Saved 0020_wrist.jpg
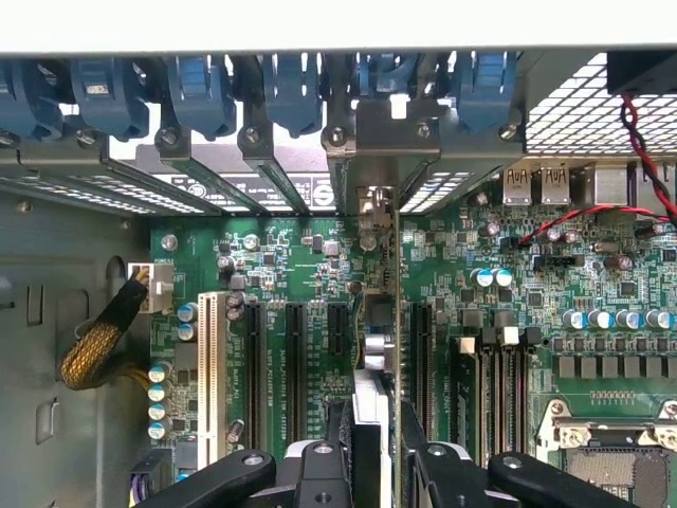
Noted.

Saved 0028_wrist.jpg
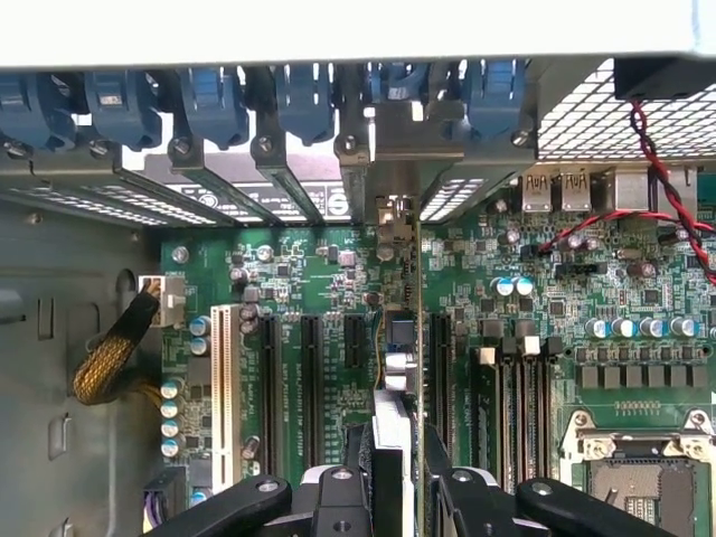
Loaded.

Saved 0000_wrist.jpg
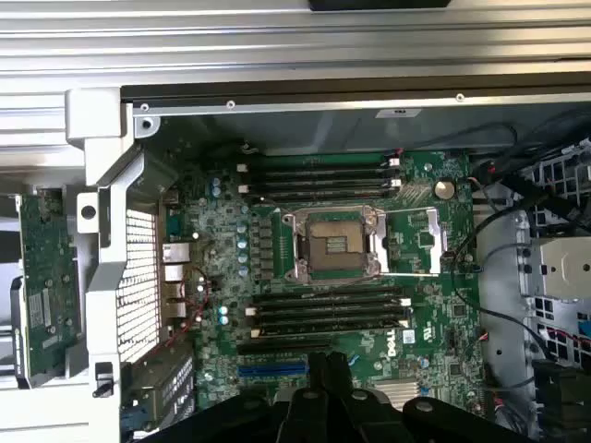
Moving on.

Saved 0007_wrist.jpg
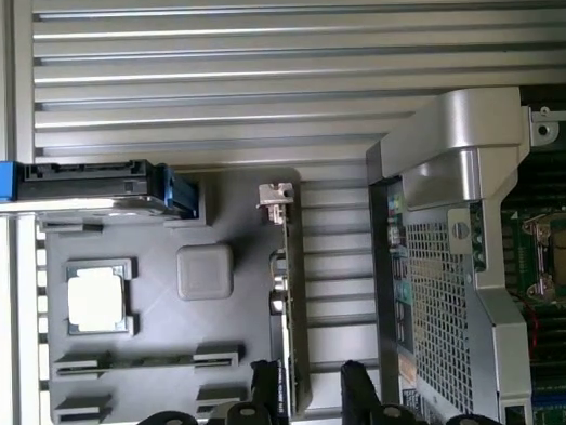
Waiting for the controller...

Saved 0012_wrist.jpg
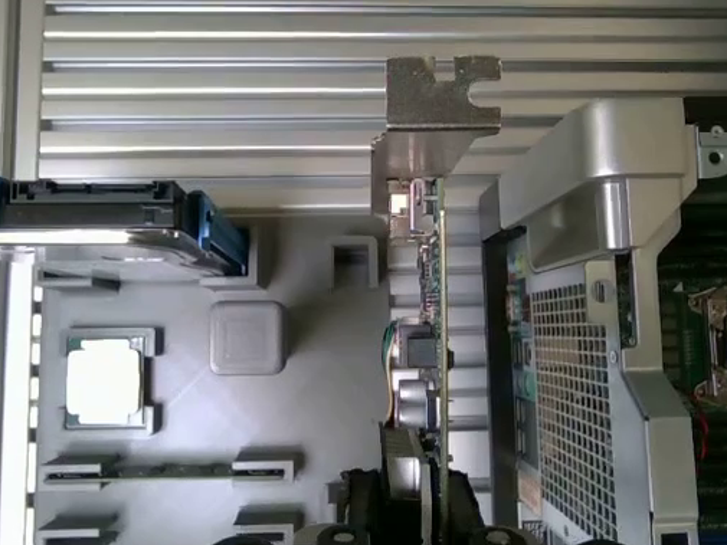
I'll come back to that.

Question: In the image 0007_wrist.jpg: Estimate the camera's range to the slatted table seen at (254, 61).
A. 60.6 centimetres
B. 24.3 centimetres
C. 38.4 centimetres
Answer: C

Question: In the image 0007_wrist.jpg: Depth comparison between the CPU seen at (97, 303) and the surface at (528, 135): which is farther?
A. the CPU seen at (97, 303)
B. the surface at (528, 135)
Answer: A

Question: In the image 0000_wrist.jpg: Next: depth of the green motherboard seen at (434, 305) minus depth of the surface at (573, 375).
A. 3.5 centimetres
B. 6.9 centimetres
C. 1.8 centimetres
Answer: B

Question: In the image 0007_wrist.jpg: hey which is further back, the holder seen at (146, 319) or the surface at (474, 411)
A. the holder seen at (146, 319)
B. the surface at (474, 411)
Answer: A

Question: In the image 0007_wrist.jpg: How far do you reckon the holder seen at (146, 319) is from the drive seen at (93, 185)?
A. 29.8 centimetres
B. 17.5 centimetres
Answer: B

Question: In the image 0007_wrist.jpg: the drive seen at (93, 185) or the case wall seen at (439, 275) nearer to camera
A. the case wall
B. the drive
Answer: B

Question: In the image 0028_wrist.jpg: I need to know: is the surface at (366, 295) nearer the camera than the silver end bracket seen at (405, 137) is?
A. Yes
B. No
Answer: B

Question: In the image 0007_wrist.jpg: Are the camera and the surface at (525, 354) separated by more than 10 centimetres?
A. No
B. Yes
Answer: B

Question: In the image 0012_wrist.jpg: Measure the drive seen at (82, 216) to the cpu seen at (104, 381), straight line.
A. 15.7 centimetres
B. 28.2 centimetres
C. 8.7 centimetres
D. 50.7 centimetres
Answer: A

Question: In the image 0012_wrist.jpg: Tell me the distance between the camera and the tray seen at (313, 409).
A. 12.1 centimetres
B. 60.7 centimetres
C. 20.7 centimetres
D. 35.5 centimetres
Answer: D

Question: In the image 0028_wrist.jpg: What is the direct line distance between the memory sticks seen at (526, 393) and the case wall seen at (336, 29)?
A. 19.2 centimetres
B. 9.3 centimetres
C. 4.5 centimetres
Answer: A

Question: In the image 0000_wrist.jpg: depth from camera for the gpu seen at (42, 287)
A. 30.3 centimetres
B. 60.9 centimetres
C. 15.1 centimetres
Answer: A

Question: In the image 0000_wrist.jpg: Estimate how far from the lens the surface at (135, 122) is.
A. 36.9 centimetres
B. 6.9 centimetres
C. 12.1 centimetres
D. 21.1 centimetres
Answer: D

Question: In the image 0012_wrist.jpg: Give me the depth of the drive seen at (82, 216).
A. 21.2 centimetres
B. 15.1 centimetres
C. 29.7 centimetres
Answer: A

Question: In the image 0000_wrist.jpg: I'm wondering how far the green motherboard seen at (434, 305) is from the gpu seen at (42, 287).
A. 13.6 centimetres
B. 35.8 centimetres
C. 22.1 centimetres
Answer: B

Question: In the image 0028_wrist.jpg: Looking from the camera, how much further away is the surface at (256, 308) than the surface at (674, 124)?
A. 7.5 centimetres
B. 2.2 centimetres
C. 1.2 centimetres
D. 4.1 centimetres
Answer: A

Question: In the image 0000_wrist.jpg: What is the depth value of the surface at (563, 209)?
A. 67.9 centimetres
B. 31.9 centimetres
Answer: B

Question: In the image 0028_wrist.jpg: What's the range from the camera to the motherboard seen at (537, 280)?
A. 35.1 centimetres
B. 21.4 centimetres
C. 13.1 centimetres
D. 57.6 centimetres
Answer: B

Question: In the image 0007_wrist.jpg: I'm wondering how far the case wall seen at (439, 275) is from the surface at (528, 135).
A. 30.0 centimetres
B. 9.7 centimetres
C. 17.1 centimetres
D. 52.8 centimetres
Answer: B

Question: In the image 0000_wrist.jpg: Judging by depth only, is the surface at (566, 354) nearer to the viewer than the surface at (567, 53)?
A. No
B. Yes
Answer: B

